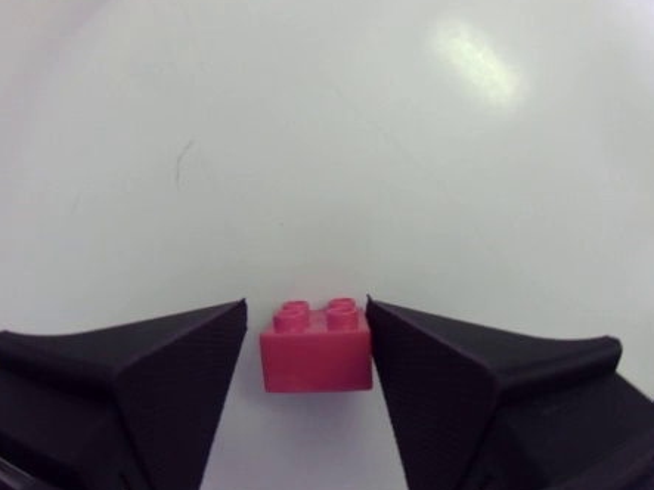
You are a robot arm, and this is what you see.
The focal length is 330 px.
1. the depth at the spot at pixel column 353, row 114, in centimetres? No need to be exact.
12 cm
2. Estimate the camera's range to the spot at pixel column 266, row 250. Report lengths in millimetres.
123 mm
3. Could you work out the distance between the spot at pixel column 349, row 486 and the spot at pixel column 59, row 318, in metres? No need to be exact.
0.16 m
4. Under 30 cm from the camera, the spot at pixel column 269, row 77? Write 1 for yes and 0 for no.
1
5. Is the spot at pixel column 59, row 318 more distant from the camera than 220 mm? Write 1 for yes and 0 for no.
0
